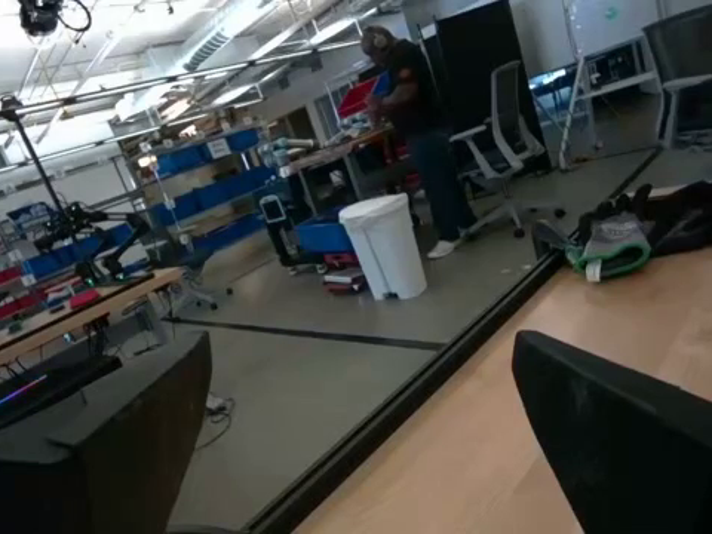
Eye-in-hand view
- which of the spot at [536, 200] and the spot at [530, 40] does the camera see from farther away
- the spot at [530, 40]
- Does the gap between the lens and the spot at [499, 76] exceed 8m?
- no
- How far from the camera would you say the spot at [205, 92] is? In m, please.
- ~5.11m
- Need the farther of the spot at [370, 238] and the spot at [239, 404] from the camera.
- the spot at [370, 238]
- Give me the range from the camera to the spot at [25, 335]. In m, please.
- ~1.57m
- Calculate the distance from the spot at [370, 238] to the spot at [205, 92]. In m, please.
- ~3.20m
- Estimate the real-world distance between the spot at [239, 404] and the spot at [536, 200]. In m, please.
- ~2.65m
